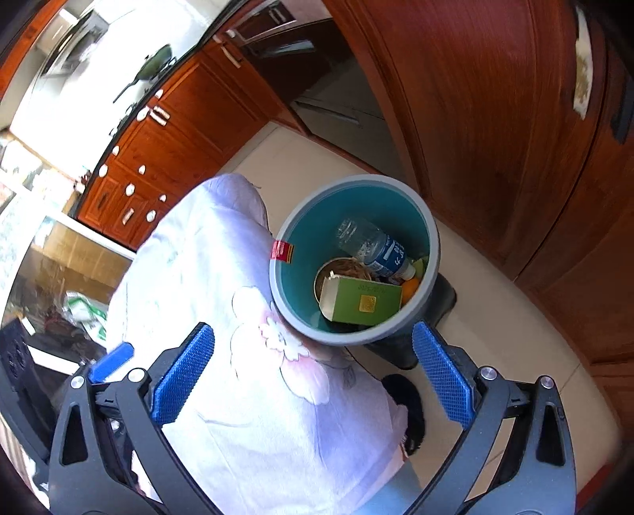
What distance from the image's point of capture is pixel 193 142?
1186mm

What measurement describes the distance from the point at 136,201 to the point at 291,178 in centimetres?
99.5

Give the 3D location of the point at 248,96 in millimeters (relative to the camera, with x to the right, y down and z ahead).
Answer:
(-379, -920, 1157)

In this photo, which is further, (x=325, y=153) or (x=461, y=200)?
(x=325, y=153)

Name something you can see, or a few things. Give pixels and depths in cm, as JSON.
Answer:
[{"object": "bin", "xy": [430, 237], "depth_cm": 25.3}]

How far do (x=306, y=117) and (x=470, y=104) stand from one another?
0.752 m

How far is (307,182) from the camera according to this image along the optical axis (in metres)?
1.039

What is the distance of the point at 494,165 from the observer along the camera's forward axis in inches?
10.74

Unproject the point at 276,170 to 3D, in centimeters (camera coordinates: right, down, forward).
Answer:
(-19.2, -44.0, 119.3)

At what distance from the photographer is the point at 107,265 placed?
3.630 feet

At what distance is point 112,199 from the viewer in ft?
3.536

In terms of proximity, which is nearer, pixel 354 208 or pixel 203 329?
pixel 203 329

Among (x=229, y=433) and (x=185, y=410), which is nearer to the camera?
(x=229, y=433)

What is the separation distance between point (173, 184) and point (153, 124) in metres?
0.408

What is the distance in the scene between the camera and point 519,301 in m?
0.469

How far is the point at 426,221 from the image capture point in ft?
0.862

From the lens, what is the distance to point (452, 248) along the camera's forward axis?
628mm

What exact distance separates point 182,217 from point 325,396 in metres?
0.441
